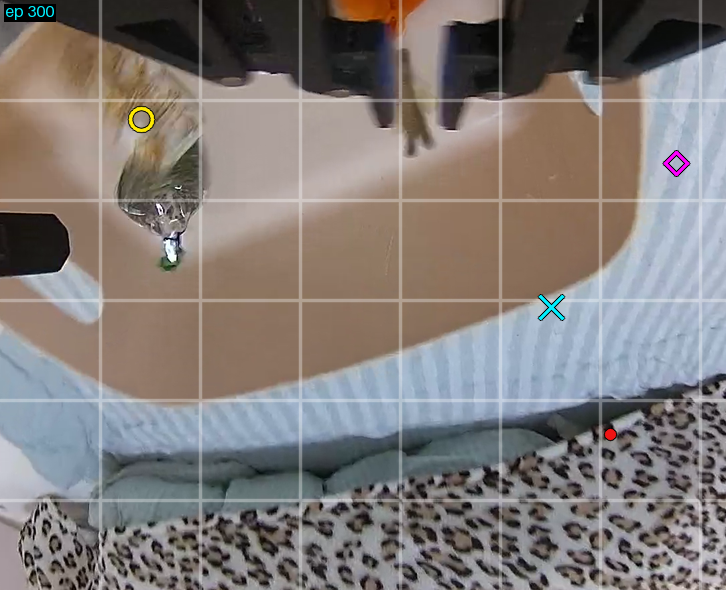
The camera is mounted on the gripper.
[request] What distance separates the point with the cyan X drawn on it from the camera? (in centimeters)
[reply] 40.0
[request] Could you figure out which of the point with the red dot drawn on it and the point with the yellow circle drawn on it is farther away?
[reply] point with the red dot drawn on it
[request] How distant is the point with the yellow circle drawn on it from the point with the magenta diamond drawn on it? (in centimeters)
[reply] 33.2
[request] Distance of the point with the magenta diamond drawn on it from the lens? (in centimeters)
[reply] 27.3
